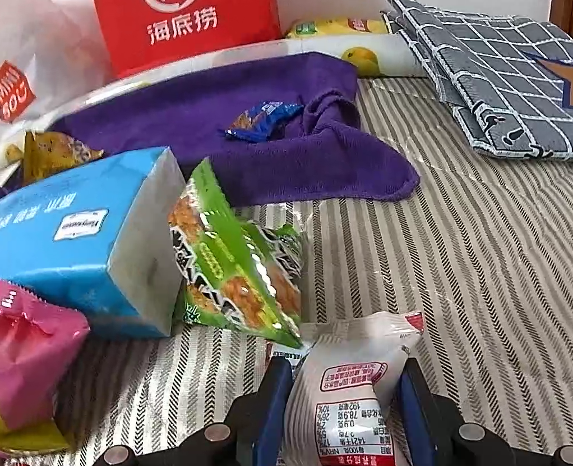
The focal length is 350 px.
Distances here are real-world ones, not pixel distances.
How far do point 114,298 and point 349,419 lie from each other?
9.7 cm

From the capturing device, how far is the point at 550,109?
0.224 m

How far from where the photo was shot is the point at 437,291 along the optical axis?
14.6cm

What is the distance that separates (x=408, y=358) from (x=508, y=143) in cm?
17.7

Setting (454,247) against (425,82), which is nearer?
(454,247)

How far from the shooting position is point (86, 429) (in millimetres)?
119

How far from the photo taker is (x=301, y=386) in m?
0.102

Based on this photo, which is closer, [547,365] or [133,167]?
[547,365]

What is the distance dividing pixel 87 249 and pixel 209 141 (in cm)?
17.4

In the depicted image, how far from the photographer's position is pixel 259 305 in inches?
4.09

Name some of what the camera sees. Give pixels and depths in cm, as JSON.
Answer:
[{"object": "green packet", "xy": [231, 259], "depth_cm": 10.7}, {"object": "blue tissue pack", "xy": [68, 238], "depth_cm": 12.4}, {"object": "white snack packet", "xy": [349, 417], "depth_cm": 8.6}, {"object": "grey checked cloth pouch", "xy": [517, 80], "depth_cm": 25.9}]

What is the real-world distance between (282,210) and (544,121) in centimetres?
21.8

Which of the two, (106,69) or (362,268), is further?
(106,69)

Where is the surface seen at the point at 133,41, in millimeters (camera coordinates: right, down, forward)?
(-209, -255, 372)

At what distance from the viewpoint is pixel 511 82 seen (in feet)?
0.835

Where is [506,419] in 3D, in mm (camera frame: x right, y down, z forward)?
(81, 69, 96)

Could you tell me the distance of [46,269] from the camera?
116mm

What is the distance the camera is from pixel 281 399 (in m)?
0.094
